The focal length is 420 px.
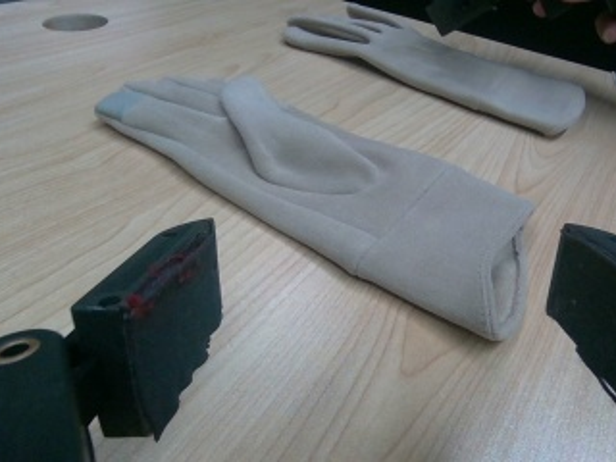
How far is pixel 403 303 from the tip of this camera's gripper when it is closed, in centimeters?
5.0

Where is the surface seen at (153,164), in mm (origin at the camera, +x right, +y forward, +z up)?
(-78, 218, 34)

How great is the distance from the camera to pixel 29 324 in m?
0.15

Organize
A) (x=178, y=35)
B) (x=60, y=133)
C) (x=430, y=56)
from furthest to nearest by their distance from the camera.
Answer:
(x=178, y=35)
(x=430, y=56)
(x=60, y=133)

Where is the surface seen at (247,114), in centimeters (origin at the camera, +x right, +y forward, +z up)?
(-3.1, 22.2, 6.1)

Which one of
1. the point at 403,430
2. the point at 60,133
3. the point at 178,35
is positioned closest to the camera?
the point at 403,430

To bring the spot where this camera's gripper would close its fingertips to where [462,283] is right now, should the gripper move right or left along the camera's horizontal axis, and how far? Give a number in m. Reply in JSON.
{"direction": "right", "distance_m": 0.036}

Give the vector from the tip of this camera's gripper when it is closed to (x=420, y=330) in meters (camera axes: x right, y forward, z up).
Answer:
(0.020, 0.035, -0.029)

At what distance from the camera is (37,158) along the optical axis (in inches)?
8.66

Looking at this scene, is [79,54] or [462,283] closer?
[462,283]

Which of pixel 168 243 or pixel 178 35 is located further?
pixel 178 35

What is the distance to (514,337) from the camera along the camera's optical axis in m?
0.14

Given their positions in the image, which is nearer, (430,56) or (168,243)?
(168,243)

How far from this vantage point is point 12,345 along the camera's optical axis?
0.07 m

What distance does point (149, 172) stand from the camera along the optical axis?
0.21 meters

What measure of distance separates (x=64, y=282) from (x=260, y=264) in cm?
7.1

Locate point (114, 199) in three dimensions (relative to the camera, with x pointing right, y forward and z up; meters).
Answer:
(-0.087, 0.197, 0.014)

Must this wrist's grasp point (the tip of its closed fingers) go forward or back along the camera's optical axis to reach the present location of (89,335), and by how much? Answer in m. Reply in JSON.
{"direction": "back", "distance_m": 0.045}

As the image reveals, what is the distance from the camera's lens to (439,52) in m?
0.32

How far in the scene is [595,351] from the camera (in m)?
0.08

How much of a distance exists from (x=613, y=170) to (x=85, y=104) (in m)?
0.32

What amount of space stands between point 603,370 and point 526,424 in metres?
0.05

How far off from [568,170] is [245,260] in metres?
0.19

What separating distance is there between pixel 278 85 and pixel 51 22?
0.23m

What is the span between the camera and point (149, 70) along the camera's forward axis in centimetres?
30.7

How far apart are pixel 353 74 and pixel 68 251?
23.2 centimetres

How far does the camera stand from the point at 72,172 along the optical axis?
0.21 m
